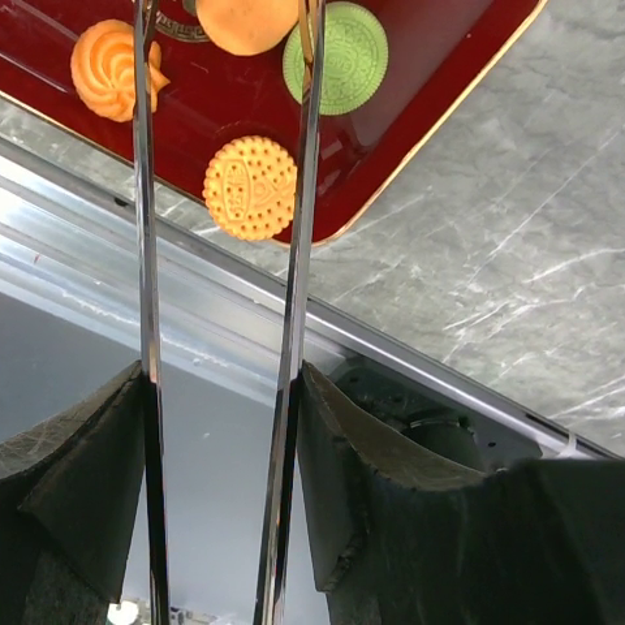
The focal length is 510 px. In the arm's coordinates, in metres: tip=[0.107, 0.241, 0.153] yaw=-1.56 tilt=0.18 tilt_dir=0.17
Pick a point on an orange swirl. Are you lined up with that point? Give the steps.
Orange swirl: at (104, 48)
Where the gripper would land: (238, 185)
Gap right in the picture: about -0.055 m
Gap up in the picture: about 0.057 m
Picture right, in the arm's axes = (cos(yaw), sin(yaw)) = (cos(-1.56), sin(-1.56)) = (0.011, -1.000)
Picture up, in the arm's axes = (-sin(yaw), cos(yaw)) = (1.000, 0.011)
Move = gap right * picture right + gap up * picture up = -0.055 * (0.011, -1.000) + 0.057 * (1.000, 0.011) = (0.056, 0.056) m
Goal = tip + move = (0.107, 0.241) + (0.056, 0.056) = (0.163, 0.297) m
Distance to move = sqrt(0.056^2 + 0.056^2) = 0.079 m
Lined up (within 0.02 m)? 0.079 >= 0.02, so no
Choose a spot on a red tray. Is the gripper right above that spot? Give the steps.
Red tray: at (9, 44)
Where the gripper would land: (238, 185)
Gap right in the picture: about -0.099 m
Gap up in the picture: about 0.057 m
Picture right, in the arm's axes = (cos(yaw), sin(yaw)) = (cos(-1.56), sin(-1.56)) = (0.011, -1.000)
Picture up, in the arm's axes = (-sin(yaw), cos(yaw)) = (1.000, 0.011)
Move = gap right * picture right + gap up * picture up = -0.099 * (0.011, -1.000) + 0.057 * (1.000, 0.011) = (0.056, 0.100) m
Goal = tip + move = (0.107, 0.241) + (0.056, 0.100) = (0.163, 0.341) m
Distance to move = sqrt(0.056^2 + 0.100^2) = 0.115 m
Lined up (within 0.02 m)? 0.115 >= 0.02, so no
